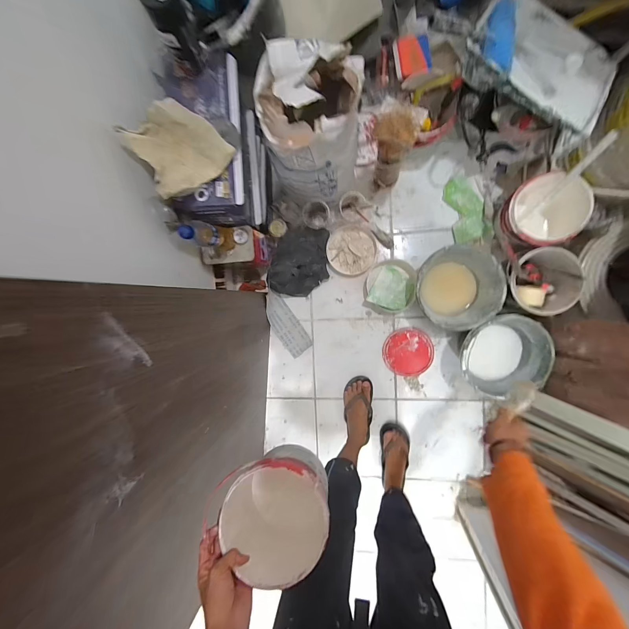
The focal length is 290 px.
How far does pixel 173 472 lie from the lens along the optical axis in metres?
0.561

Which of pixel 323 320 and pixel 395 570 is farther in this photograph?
pixel 323 320

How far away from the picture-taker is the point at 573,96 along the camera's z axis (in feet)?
2.359

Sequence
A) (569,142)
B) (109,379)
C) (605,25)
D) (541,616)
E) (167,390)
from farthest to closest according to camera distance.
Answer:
(605,25), (569,142), (167,390), (109,379), (541,616)

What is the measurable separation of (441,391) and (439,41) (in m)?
1.223

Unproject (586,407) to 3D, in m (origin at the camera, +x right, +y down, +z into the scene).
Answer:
(0.746, 0.255, 0.788)

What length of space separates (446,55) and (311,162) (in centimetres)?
77.7

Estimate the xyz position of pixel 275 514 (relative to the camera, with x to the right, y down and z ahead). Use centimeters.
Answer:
(-8.8, 45.0, 64.5)

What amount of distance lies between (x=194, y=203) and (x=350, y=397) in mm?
808

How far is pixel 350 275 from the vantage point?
1058 mm

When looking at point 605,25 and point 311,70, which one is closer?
point 311,70

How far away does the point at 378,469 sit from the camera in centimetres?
110.4

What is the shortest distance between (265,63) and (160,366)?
63.8 cm

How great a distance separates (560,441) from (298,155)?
1098mm

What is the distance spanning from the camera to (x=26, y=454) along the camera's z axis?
0.989ft

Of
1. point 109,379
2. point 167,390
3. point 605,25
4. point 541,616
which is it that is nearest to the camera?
point 541,616

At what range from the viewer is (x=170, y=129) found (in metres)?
0.590

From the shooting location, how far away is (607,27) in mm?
777

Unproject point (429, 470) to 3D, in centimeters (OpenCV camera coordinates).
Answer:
(42.8, 57.9, 106.8)

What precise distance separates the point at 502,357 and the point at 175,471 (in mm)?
1005

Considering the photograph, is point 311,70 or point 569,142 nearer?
point 311,70

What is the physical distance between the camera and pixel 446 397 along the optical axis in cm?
104.9

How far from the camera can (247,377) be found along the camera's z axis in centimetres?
92.0
